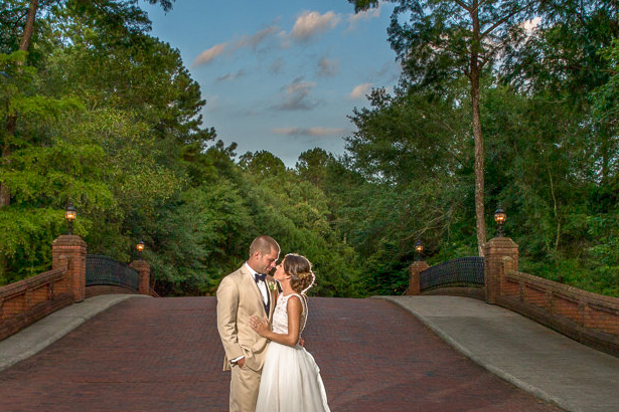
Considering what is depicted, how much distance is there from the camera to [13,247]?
830 inches

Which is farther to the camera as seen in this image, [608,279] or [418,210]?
[418,210]

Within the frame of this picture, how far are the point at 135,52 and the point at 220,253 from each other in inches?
809

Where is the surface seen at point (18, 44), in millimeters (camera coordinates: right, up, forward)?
(-10314, 5695, 25931)

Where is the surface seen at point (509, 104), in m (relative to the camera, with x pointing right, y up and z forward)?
(9.50, 4.80, 36.04)

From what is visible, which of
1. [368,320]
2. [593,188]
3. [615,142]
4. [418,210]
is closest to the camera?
[368,320]

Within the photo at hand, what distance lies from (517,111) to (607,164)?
7.87 meters

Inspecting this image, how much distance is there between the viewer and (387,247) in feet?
140

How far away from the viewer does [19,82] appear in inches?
901

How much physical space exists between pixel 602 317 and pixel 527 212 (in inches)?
678

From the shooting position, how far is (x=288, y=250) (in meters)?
50.7

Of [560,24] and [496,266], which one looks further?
[560,24]

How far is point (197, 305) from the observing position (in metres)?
22.2

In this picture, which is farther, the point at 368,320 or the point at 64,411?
the point at 368,320

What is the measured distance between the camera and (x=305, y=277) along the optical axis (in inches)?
232

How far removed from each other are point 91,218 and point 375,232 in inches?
688

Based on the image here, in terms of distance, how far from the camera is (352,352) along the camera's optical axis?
1483 centimetres

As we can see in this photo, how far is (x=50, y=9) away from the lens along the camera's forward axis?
2662cm

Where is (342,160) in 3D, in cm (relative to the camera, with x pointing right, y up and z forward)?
(215, 297, 4913)

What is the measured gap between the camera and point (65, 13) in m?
26.7

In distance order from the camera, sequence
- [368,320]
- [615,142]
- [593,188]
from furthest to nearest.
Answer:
1. [593,188]
2. [615,142]
3. [368,320]

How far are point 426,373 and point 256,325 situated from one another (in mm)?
7680

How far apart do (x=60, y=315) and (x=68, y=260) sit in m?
2.86
